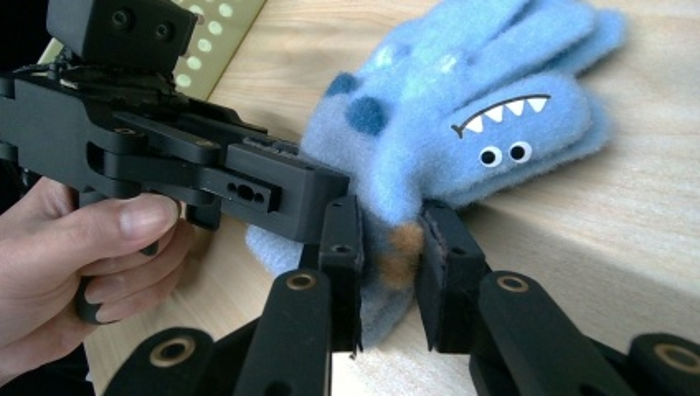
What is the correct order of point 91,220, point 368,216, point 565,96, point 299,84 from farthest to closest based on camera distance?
point 299,84 > point 91,220 > point 368,216 > point 565,96

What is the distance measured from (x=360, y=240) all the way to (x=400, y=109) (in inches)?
2.01

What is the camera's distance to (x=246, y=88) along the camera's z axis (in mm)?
243

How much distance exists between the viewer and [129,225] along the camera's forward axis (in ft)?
0.400

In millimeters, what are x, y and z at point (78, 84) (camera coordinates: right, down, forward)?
(-100, -42, 132)

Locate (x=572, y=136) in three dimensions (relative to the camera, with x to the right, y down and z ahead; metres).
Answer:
(0.053, -0.015, 0.085)

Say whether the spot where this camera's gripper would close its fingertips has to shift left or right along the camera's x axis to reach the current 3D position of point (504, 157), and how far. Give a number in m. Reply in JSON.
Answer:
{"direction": "right", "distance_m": 0.031}

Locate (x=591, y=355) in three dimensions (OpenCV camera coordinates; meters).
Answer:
(0.033, 0.022, 0.049)

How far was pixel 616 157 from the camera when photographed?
95mm

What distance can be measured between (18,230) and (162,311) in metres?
0.088

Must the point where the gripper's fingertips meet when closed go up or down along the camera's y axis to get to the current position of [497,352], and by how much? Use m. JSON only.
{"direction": "down", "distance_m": 0.019}

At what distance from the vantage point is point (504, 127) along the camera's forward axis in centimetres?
9.4

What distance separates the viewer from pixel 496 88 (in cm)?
9.8

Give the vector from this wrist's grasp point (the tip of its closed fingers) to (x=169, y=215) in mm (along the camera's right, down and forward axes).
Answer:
(-72, 0, 12)

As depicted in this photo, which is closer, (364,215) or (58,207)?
(364,215)

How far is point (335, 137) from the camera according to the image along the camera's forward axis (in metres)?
0.121

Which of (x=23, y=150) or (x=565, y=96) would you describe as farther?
(x=23, y=150)

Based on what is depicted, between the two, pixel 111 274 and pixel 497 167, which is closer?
pixel 497 167

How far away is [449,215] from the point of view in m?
0.084

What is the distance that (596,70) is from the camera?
0.106 m

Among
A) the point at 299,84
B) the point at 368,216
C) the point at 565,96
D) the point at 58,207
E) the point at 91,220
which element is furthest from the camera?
the point at 299,84

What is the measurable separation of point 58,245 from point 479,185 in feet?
0.457

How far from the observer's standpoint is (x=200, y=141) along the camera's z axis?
0.385ft

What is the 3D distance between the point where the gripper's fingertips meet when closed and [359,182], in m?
0.013

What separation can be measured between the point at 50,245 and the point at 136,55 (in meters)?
0.085

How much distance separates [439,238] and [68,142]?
0.384 ft

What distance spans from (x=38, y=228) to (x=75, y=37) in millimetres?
73
